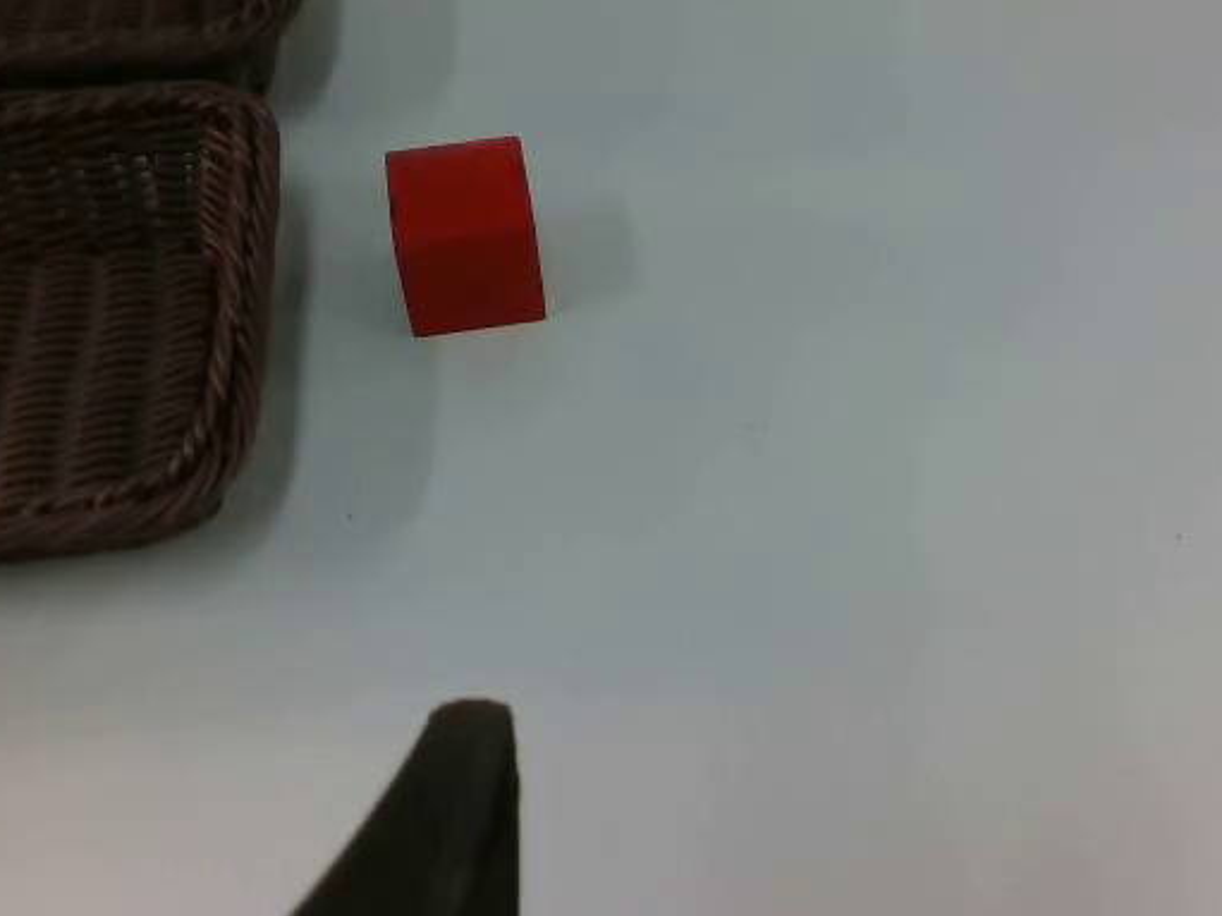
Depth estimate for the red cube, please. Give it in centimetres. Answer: 49.3 centimeters.
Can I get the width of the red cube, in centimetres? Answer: 4.8 centimeters.
